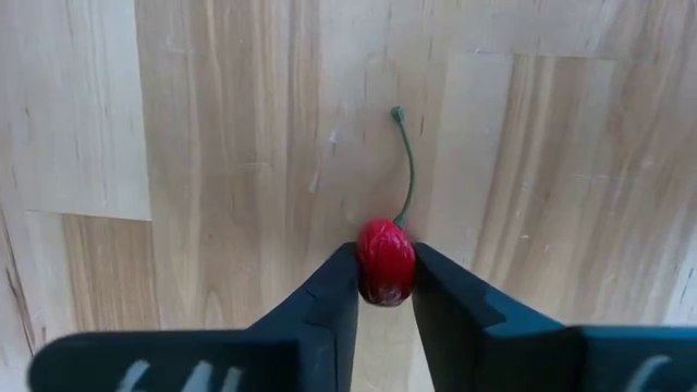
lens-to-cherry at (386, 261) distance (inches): 4
